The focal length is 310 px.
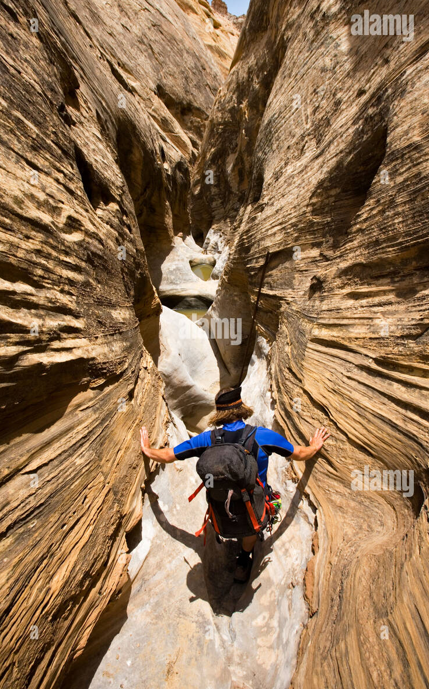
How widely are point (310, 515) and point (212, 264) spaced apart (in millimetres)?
12427

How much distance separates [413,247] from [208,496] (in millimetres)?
3288

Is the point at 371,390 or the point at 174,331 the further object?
the point at 174,331

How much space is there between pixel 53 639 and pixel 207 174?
17409 millimetres

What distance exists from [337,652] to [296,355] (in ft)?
10.5

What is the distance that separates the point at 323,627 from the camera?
2450 mm

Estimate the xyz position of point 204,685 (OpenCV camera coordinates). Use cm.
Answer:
(-9, 312, 270)

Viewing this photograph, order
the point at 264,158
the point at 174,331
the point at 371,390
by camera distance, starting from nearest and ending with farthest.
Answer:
the point at 371,390
the point at 264,158
the point at 174,331

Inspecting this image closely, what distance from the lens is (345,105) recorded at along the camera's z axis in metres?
4.59

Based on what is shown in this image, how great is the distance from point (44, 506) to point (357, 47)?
6.83 metres

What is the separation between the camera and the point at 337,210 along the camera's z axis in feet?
15.1

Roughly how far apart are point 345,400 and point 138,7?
17844 mm

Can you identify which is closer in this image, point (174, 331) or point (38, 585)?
point (38, 585)

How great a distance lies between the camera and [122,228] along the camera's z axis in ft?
15.4

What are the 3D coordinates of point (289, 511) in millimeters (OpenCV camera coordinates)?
(911, 2040, 3703)

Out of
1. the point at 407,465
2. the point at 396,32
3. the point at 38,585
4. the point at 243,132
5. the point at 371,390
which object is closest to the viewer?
the point at 38,585

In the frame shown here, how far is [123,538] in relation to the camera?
3.24 metres

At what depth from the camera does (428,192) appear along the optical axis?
308 cm

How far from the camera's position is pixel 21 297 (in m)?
2.39

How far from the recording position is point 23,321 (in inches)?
92.4

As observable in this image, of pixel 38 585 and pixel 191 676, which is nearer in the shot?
pixel 38 585

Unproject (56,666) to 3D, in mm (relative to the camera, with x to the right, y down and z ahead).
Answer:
(-1235, 2510, 2294)

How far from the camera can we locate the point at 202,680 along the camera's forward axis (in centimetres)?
273
